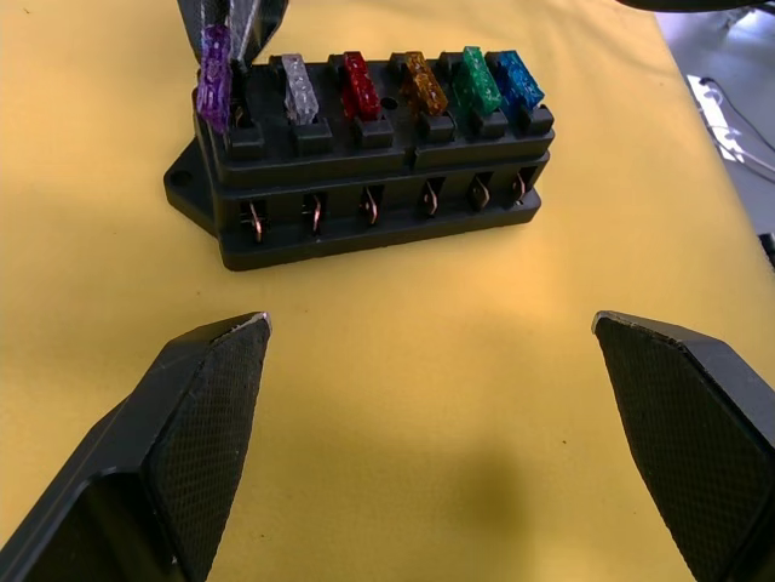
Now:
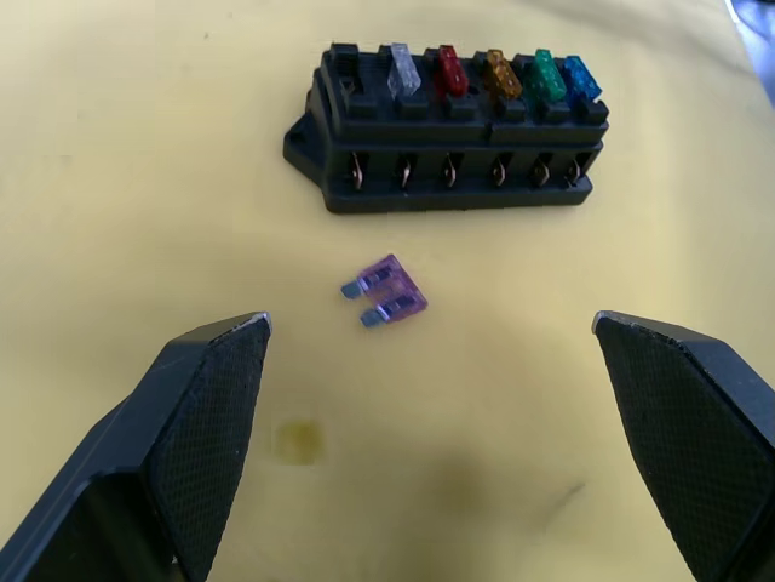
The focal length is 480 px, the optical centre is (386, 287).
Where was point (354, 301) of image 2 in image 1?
moved
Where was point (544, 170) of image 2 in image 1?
[483, 191]
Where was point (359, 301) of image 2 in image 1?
moved
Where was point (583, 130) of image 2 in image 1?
[525, 143]
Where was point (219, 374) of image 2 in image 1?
on the gripper
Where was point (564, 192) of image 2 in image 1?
[510, 211]
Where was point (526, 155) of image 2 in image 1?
[460, 178]
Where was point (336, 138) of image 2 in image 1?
[220, 186]
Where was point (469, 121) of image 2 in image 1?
[385, 149]
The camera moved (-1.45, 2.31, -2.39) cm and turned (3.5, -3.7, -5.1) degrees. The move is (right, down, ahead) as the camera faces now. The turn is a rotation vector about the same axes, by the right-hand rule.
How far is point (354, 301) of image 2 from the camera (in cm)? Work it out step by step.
Match in image 1: it moved, so can't triangulate
Estimated depth ≈ 13.2 cm
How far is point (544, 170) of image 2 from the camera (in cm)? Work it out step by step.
Match in image 1: (483, 191)
Lens distortion: small
Without the rotation = (483, 191) rotated by (-3.5, 3.7, 5.1) degrees = (522, 230)
Shift in y = 230 − 170 = 60 px
Pixels from centre = 230 − 287 = -57 px
Depth = (focal length × move down − pixels from centre × move ahead) / shift = (480 × 2.31 − (-57) × (-2.39)) / 60 = (1108.8 − 136.23) / 60 = 972.57 / 60 = 16.2 cm
